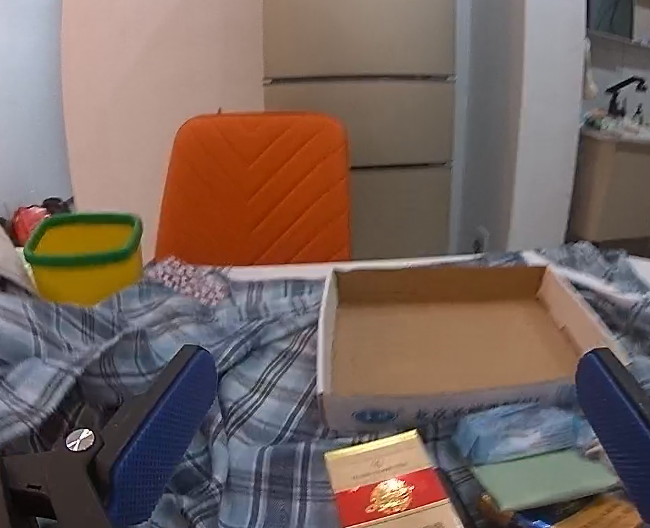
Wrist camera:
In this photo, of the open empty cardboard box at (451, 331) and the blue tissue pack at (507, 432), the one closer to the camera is the blue tissue pack.
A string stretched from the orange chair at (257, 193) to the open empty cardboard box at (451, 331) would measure 44.8 cm.
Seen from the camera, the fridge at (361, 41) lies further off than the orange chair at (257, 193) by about 26.9 cm.
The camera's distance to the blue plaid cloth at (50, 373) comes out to 18.1 cm.
